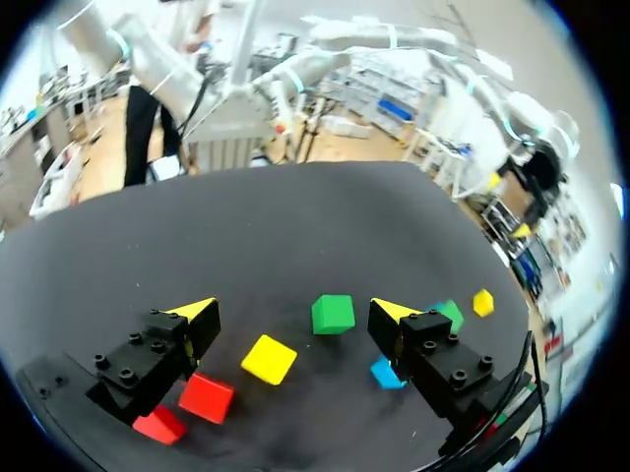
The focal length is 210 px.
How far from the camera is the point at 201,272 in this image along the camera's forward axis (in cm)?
18.8

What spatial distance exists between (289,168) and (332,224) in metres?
0.14

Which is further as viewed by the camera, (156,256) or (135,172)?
(135,172)

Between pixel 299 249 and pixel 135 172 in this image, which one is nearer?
pixel 299 249

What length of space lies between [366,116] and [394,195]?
14.471ft

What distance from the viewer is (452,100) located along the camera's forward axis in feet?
9.07

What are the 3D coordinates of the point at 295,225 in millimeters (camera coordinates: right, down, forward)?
(-7, -4, 269)

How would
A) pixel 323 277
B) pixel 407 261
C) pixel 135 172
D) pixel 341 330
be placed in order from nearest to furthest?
pixel 341 330 < pixel 323 277 < pixel 407 261 < pixel 135 172

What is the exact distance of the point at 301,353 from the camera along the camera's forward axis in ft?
0.54

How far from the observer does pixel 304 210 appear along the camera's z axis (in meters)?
0.29

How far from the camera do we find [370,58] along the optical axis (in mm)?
3625

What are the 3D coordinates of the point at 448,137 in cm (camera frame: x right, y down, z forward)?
(299.1, -186.4, 314.0)

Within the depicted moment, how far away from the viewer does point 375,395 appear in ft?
0.47

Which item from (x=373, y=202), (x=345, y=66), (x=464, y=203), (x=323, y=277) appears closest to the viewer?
(x=323, y=277)

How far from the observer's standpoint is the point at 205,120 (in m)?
0.44

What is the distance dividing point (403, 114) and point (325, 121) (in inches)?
85.37

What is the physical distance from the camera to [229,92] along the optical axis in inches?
17.12

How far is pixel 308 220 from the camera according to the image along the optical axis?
281 mm

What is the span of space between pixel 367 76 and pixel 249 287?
221.17 inches

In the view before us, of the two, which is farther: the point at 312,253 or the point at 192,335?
the point at 312,253

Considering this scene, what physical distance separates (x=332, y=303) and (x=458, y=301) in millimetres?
250

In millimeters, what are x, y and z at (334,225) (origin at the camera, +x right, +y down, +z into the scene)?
(46, -4, 289)

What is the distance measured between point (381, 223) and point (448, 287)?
0.16 m
